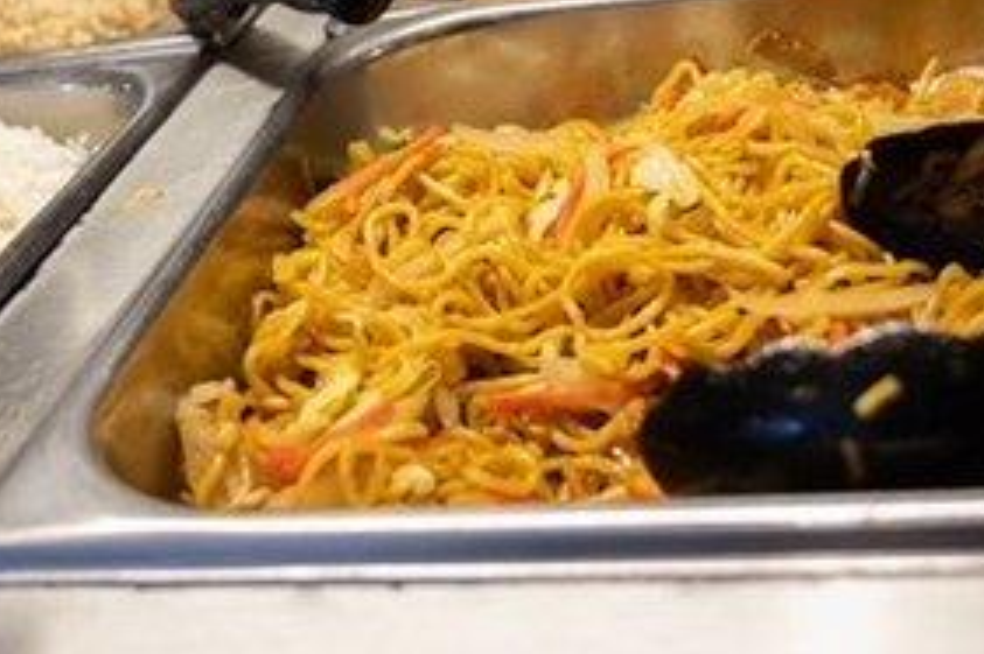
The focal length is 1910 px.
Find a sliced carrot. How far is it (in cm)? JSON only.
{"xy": [562, 400], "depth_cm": 41.9}
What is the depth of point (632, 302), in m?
0.444
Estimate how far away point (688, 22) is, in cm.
52.5
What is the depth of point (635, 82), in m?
0.533
